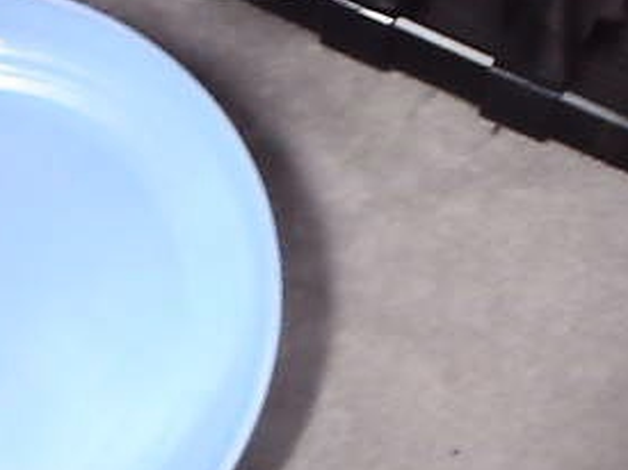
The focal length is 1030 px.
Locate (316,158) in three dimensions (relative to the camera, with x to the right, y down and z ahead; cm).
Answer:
(0.1, -2.4, 33.5)

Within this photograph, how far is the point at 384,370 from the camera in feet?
1.007

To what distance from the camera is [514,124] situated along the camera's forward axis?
1.081ft

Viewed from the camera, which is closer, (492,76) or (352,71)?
(492,76)

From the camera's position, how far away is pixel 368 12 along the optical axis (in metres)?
0.326

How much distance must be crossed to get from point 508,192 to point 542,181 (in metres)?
0.012

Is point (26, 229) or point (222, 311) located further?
point (26, 229)

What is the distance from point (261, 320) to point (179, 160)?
0.193 ft

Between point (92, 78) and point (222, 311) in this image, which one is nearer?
point (222, 311)

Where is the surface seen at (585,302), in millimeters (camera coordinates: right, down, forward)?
(83, 20, 310)

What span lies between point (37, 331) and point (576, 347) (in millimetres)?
158

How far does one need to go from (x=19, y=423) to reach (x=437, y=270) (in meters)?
0.128

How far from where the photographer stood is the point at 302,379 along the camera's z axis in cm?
30.8

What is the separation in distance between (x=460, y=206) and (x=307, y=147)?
0.052 meters

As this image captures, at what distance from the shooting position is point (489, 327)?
1.015 ft

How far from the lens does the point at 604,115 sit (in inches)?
12.13

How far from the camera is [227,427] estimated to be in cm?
28.3

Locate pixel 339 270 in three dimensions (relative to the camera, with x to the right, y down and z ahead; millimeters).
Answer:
(8, 11, 320)

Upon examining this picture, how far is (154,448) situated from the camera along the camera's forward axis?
29.6 centimetres

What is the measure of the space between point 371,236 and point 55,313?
0.095 meters

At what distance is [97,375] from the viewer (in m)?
0.307
